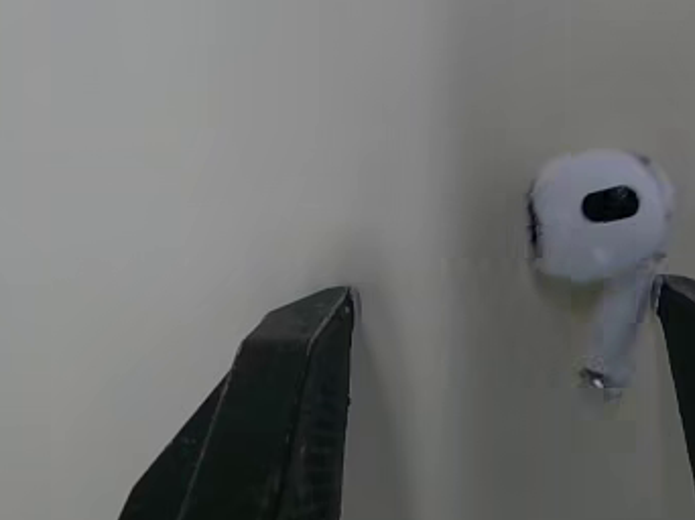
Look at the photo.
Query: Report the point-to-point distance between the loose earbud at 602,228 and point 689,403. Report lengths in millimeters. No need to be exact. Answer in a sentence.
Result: The vector from the loose earbud at 602,228 to point 689,403 has a length of 23 millimeters.
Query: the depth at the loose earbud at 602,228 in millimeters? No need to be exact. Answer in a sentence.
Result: The loose earbud at 602,228 has a depth from the camera of 95 millimeters.
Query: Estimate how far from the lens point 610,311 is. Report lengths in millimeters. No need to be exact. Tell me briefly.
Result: The picture puts point 610,311 at a depth of 101 millimeters.
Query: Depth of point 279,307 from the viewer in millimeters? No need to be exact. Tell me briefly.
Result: The range from the camera to point 279,307 is 98 millimeters.
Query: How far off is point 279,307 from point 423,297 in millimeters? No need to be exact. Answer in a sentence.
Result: Measured point to point, point 423,297 and point 279,307 are 19 millimeters apart.
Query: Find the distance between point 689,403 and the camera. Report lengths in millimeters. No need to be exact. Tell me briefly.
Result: Measured from the camera, point 689,403 is 89 millimeters away.
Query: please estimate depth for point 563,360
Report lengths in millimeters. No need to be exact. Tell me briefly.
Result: The z-distance from the camera to point 563,360 is 104 millimeters.
